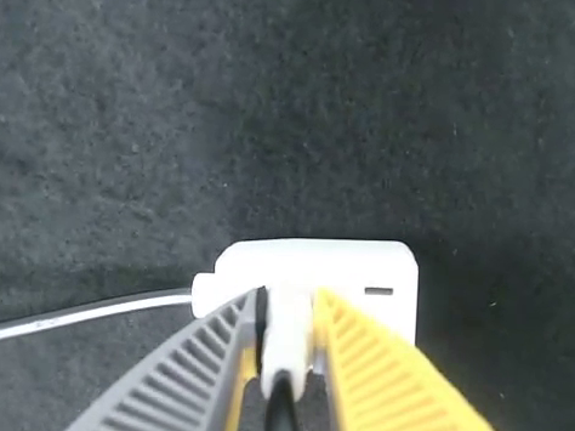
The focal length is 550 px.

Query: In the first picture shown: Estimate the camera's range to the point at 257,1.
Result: ~13 centimetres
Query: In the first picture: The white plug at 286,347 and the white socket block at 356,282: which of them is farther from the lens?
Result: the white socket block
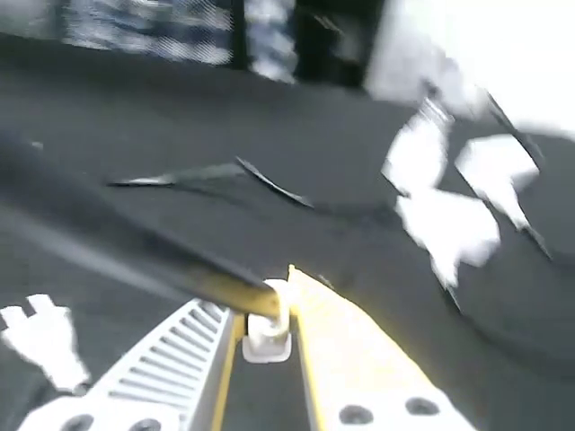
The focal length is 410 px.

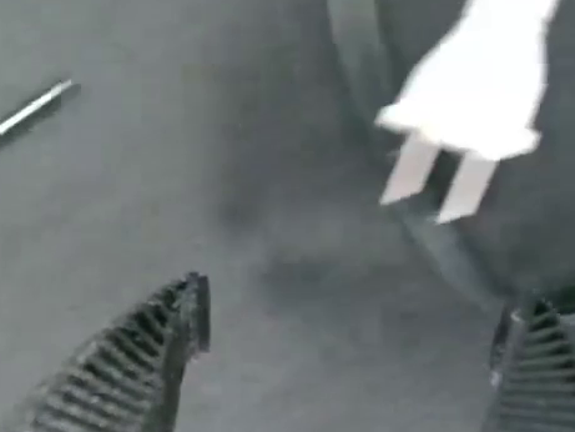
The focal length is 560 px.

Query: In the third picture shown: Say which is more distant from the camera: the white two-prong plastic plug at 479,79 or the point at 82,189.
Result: the point at 82,189
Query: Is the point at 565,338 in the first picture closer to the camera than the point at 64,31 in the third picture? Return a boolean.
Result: false
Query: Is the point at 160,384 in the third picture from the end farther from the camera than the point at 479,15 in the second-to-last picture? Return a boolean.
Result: false
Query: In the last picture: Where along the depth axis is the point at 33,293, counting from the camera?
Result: ~14 centimetres
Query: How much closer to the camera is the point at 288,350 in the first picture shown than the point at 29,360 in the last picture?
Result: 3 centimetres
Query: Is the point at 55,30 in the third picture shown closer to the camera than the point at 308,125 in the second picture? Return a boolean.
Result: true
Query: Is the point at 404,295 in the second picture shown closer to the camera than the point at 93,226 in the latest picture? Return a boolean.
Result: false
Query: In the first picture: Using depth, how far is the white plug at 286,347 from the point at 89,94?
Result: ~8 centimetres
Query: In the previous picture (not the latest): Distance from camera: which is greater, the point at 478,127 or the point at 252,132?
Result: the point at 478,127
